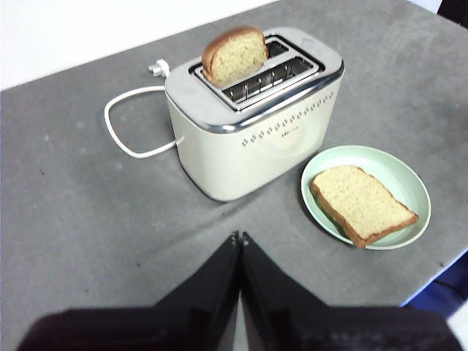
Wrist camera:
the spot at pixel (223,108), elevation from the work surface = 181 mm
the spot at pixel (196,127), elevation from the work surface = 170 mm
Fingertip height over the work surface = 339 mm
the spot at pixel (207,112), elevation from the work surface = 180 mm
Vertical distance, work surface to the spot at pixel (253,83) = 173 mm
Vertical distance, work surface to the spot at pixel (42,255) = 0 mm
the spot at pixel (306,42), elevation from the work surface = 182 mm
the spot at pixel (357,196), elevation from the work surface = 24 mm
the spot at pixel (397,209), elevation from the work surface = 31 mm
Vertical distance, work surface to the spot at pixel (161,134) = 0 mm
